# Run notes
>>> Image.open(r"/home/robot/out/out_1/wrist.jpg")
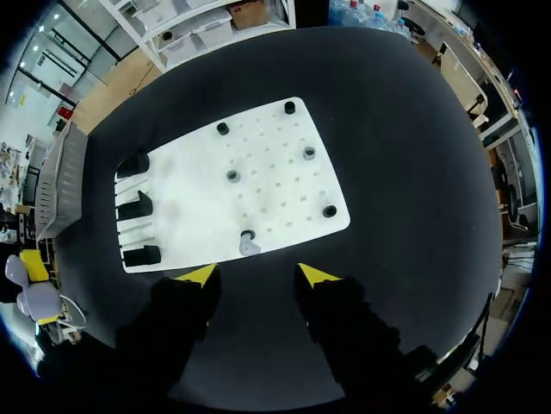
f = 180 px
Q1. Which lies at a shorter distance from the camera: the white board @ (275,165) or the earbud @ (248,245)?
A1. the earbud

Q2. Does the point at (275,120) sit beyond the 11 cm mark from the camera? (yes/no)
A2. yes

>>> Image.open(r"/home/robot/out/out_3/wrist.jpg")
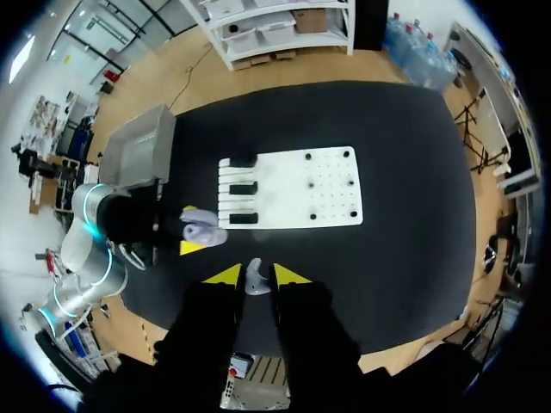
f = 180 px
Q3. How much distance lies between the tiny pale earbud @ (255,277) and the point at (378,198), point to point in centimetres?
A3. about 31.7 cm

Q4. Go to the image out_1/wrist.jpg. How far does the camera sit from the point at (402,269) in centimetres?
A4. about 15.0 cm

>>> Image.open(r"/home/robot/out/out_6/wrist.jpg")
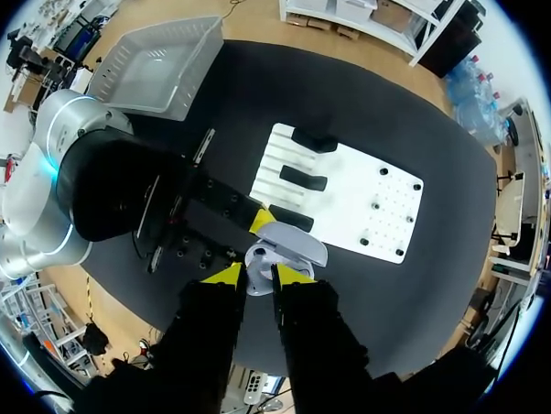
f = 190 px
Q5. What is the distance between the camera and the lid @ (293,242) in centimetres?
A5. about 11.8 cm

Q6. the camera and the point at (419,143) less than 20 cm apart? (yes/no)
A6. no

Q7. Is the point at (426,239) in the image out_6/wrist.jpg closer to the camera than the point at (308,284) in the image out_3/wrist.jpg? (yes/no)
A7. no

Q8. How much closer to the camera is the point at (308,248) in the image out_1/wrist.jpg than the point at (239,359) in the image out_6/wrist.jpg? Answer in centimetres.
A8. 13.9 cm

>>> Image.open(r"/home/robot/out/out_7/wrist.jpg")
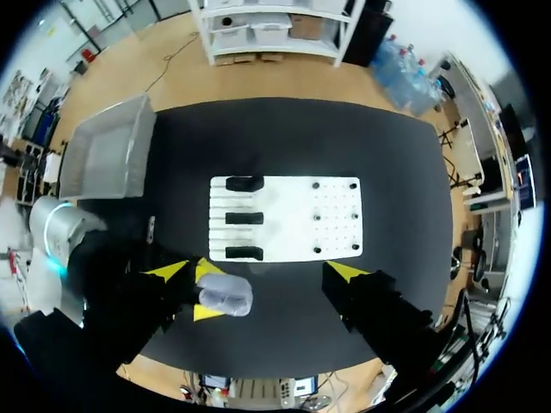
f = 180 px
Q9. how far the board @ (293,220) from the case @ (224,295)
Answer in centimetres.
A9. about 20.7 cm

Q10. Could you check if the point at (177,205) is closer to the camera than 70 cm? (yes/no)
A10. yes

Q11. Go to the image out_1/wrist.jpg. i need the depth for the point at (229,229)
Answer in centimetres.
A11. about 18.1 cm

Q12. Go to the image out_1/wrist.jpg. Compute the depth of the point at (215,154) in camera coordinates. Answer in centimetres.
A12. about 19.6 cm

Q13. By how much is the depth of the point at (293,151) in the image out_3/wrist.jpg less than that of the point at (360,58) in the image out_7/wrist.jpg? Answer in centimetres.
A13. 77.7 cm

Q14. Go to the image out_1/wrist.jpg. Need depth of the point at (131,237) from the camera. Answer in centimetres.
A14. about 19.8 cm

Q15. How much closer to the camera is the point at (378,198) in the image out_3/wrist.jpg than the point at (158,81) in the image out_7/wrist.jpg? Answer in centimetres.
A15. 96.4 cm

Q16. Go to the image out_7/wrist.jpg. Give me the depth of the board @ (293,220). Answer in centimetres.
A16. about 32.7 cm

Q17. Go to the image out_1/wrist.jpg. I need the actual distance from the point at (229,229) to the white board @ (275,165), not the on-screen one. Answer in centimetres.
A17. about 8.1 cm

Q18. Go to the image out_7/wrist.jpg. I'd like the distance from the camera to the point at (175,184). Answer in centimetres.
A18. about 34.5 cm

